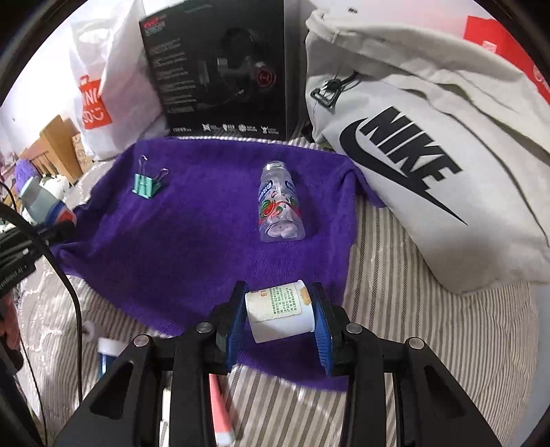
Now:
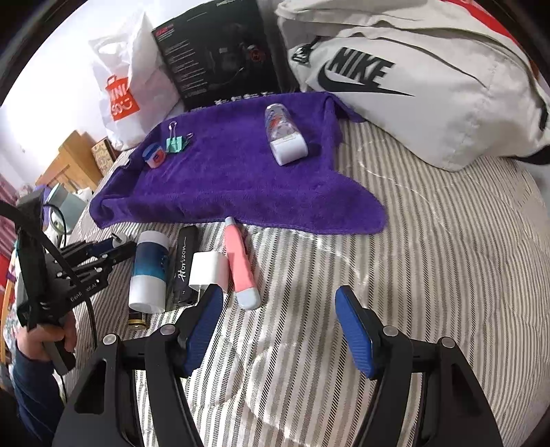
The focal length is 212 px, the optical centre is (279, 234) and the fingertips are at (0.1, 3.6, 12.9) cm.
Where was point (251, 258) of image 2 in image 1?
[226, 396]
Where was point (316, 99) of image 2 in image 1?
[332, 166]
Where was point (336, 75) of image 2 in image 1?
[370, 145]
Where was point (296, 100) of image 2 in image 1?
[305, 159]
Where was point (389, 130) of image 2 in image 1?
[415, 239]
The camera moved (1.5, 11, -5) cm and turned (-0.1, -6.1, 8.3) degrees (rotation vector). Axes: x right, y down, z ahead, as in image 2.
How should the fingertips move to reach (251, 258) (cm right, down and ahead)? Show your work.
In image 1: (226, 396)
Lens distortion: too large to triangulate
Estimated depth ≈ 17.9 cm
Right of the camera = (x - centre x) * depth / focal length = (251 - 279) * 17.9 / 212 = -2.4 cm
Down from the camera = (y - centre y) * depth / focal length = (258 - 234) * 17.9 / 212 = 2.0 cm
From the fingertips = (right, down, depth) - fingertips = (-2.4, 2.0, 17.9) - (0.1, 3.6, 12.9) = (-2.5, -1.6, 5.0) cm
Would the fingertips close on that exact spot? no
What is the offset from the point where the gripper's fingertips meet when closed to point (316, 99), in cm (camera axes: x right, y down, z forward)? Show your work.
In image 1: (332, 166)
Lens distortion: too large to triangulate
Estimated depth ≈ 25.1 cm
Right of the camera ≈ 5.1 cm
Down from the camera ≈ -18.8 cm
From the fingertips = (right, down, depth) - fingertips = (5.1, -18.8, 25.1) - (0.1, 3.6, 12.9) = (5.0, -22.4, 12.2) cm
Would the fingertips close on that exact spot? no
